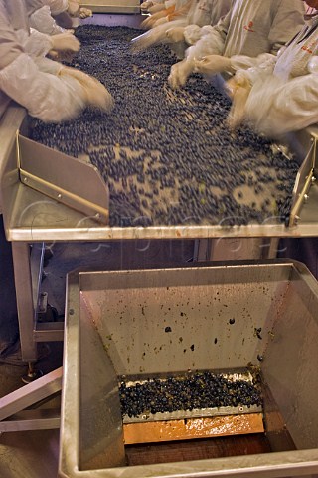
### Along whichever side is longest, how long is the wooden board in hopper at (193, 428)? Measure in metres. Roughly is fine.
Approximately 0.4 meters

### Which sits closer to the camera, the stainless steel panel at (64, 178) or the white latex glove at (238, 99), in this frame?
The stainless steel panel

